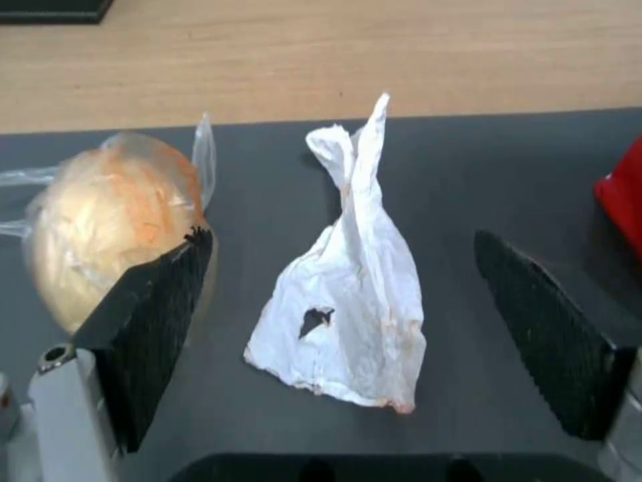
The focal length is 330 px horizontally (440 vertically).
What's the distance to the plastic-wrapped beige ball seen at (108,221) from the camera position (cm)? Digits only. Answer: 14.9
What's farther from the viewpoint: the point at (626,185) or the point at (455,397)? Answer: point at (626,185)
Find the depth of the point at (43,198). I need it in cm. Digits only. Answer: 15.2
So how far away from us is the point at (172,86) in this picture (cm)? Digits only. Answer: 29.9
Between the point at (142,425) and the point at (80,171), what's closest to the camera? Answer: point at (142,425)
